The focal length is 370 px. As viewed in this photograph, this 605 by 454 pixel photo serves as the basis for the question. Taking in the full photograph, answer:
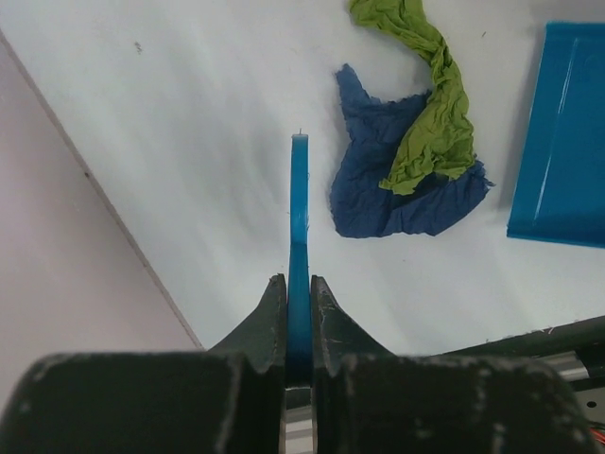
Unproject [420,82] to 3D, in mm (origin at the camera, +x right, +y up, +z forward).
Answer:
(75, 96, 240)

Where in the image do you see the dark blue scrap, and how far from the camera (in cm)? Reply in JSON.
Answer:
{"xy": [365, 194], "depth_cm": 27.0}

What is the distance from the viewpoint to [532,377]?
1.48 inches

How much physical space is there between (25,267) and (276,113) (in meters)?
0.244

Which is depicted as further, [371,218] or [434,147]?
[371,218]

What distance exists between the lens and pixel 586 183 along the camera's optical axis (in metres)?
0.236

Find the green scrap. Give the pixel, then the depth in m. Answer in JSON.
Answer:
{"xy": [430, 104], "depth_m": 0.233}

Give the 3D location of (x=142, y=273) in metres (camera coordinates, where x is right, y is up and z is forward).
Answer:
(-0.178, -0.048, 0.399)

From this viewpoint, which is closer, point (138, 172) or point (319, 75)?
point (319, 75)

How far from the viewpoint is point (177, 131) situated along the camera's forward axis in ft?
0.963

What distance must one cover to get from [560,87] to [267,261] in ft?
0.783

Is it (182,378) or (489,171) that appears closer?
(182,378)

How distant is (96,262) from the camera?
360 mm

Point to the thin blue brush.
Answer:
(299, 218)

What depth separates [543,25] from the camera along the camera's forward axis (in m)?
0.213

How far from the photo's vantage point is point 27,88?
33.4cm

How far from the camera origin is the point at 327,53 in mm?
247

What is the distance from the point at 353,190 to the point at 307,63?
3.67 inches

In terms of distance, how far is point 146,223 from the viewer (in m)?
0.334

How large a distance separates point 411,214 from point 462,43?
0.113 meters
